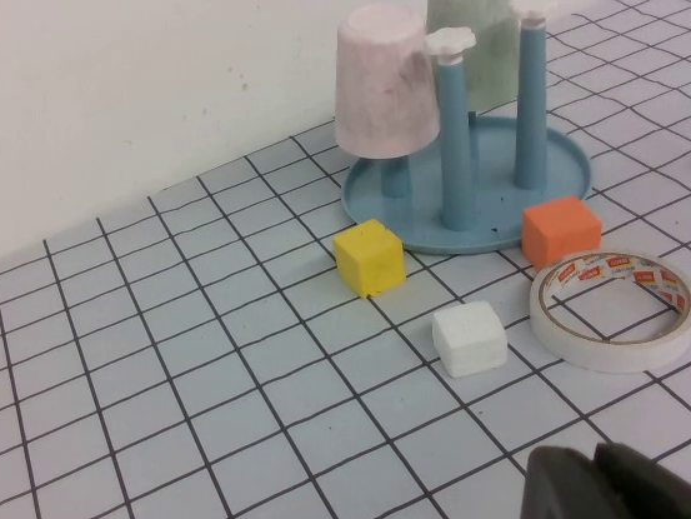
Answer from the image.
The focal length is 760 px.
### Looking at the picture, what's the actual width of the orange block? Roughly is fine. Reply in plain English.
Close to 5 cm.

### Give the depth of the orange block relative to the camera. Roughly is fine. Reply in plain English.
Somewhere near 48 cm.

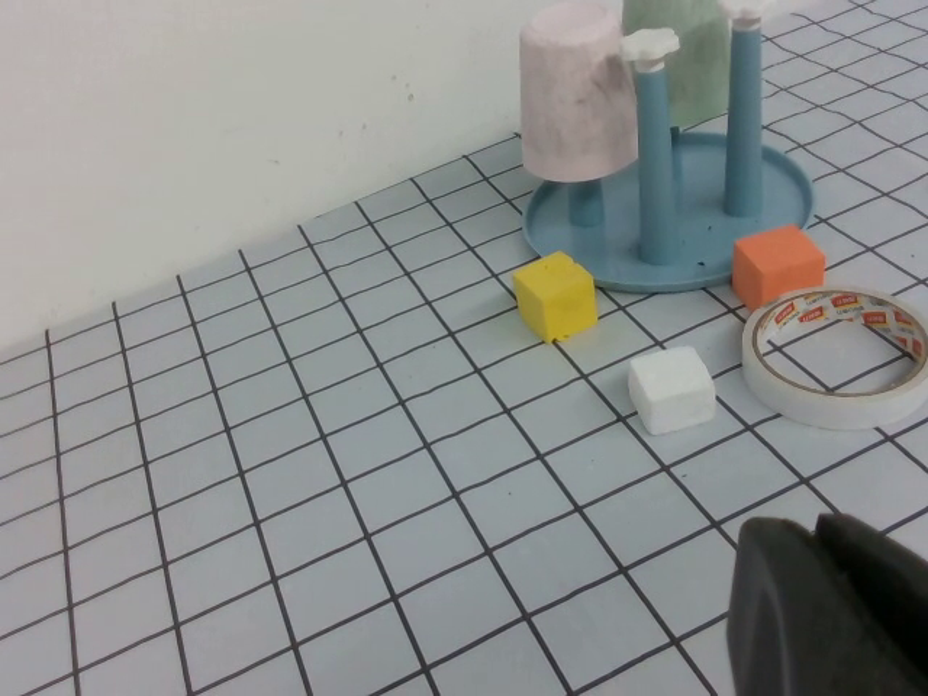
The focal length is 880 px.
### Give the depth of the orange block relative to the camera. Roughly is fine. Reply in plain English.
Somewhere near 48 cm.

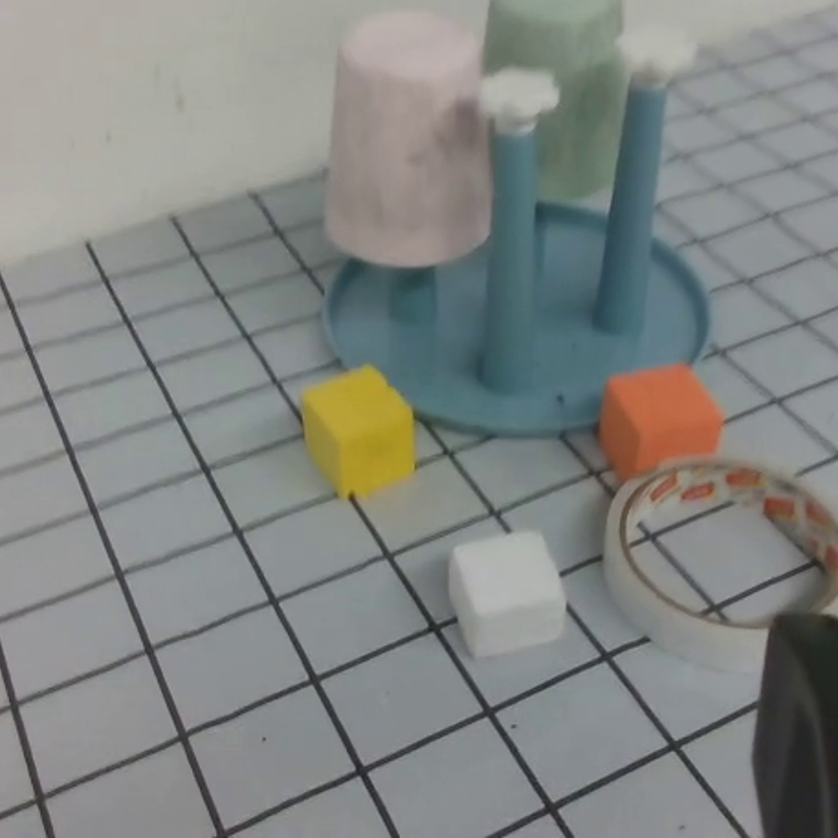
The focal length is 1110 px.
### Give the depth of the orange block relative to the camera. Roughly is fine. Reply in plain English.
Somewhere near 44 cm.

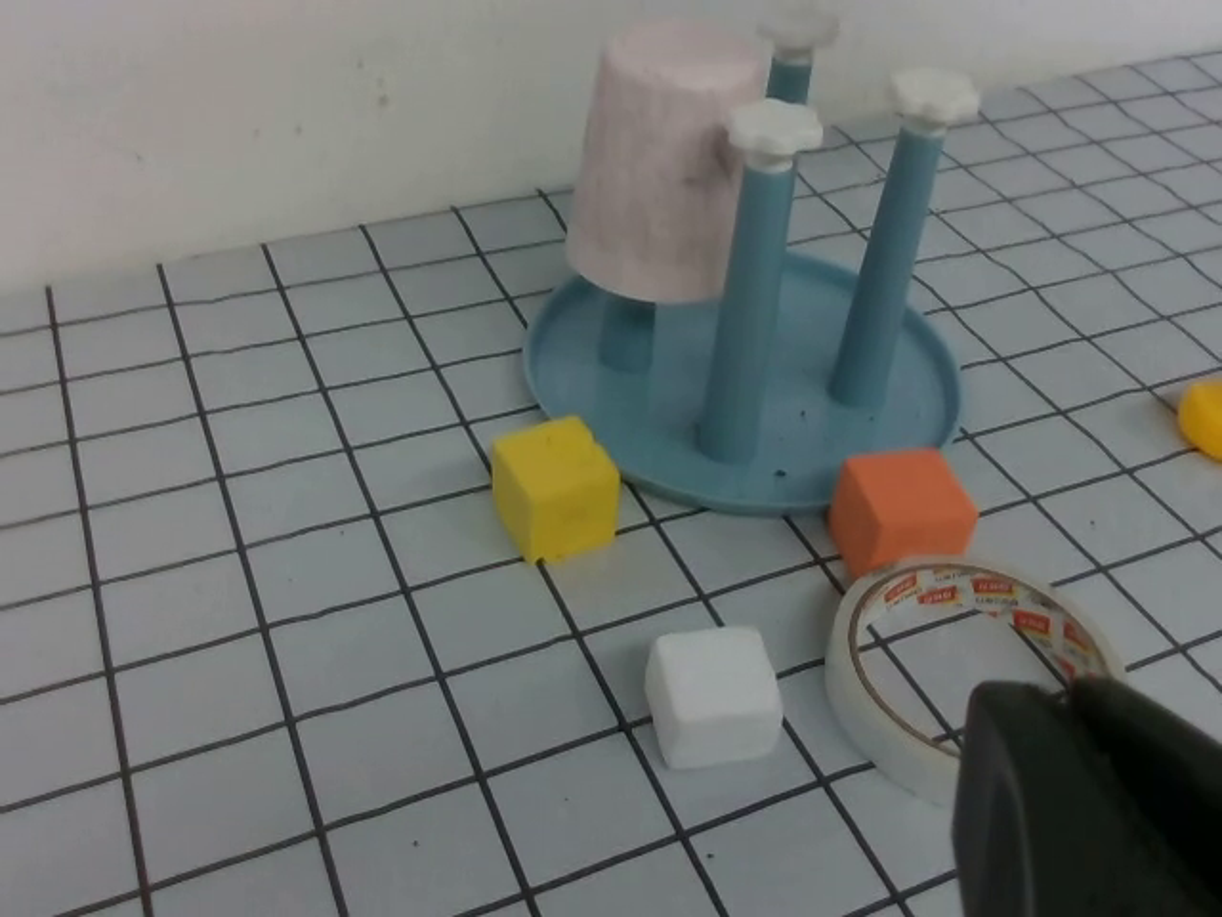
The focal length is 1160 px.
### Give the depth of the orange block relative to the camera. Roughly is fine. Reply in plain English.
Somewhere near 40 cm.

